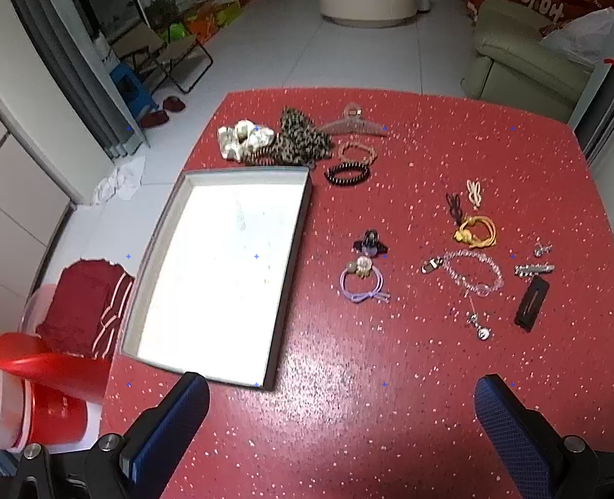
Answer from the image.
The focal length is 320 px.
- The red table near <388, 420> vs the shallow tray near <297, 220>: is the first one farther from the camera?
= no
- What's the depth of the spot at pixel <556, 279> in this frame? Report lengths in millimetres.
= 334
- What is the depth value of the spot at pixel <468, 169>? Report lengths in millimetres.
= 443
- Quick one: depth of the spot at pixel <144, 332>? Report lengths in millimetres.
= 389
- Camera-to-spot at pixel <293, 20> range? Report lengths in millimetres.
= 2196
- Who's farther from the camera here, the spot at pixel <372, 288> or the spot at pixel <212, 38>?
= spot at pixel <212, 38>
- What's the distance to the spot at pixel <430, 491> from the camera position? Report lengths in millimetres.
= 244
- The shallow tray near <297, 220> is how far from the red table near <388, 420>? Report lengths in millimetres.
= 259
